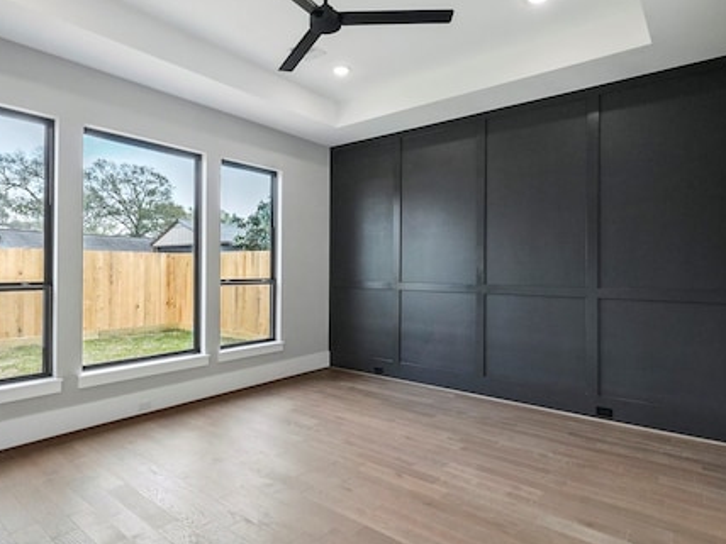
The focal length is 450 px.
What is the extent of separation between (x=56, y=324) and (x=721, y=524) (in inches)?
176

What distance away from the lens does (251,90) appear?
422cm

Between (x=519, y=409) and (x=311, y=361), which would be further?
(x=311, y=361)

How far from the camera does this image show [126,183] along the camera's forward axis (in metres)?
4.00

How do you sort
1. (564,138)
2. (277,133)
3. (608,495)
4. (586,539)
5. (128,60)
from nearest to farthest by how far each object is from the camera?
(586,539) < (608,495) < (128,60) < (564,138) < (277,133)

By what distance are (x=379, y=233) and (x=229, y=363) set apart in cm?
237

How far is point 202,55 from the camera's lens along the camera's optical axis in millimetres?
3782

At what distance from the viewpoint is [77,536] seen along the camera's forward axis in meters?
2.14

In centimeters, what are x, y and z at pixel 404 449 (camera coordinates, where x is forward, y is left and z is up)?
(339, -29, -131)

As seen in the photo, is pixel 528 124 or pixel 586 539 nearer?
pixel 586 539

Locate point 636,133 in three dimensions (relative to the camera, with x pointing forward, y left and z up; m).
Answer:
(4.02, -2.28, 1.17)

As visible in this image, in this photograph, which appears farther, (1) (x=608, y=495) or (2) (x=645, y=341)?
(2) (x=645, y=341)

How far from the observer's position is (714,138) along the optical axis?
3.71 m

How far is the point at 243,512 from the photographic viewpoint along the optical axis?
8.00 feet

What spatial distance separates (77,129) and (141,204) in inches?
32.4

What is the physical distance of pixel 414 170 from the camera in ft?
17.6

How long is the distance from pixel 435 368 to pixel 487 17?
3.45m

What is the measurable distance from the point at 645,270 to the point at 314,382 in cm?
347

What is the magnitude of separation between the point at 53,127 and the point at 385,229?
357 cm

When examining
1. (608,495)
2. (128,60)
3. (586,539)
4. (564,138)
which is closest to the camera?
(586,539)

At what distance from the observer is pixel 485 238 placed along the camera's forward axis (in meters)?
4.82

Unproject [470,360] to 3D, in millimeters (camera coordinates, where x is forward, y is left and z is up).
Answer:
(4926, -1111, -936)

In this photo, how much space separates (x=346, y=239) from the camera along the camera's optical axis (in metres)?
6.00
